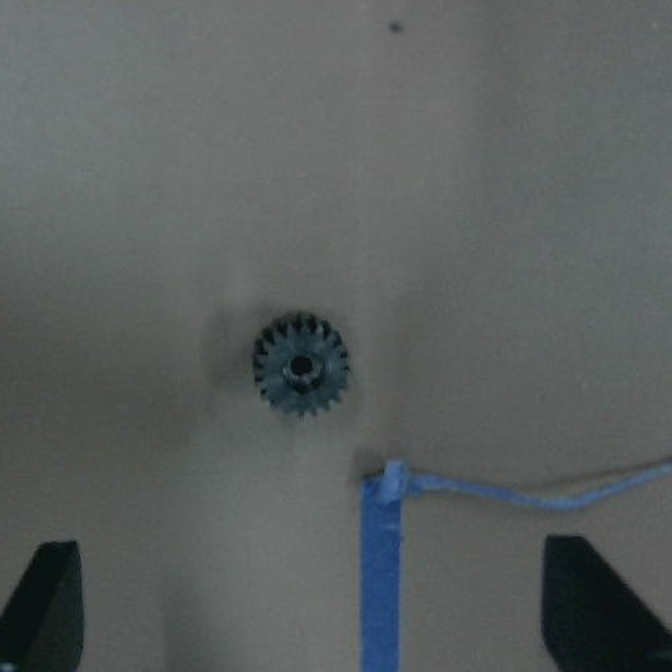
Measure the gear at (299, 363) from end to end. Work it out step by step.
True span: about 2.2 cm
Endpoints: (281, 320), (320, 410)
Apparent span = sqrt((320 - 281)^2 + (410 - 320)^2) = 98 px
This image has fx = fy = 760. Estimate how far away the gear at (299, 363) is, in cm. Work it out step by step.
Distance = focal length * true span / apparent span = 760 * 2.2 / 98 = 17.1 cm
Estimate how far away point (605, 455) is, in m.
0.187
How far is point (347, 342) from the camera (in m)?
0.177
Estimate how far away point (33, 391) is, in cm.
17.6
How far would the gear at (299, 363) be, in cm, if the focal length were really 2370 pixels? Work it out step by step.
Distance = focal length * true span / apparent span = 2370 * 2.2 / 98 = 53.2 cm
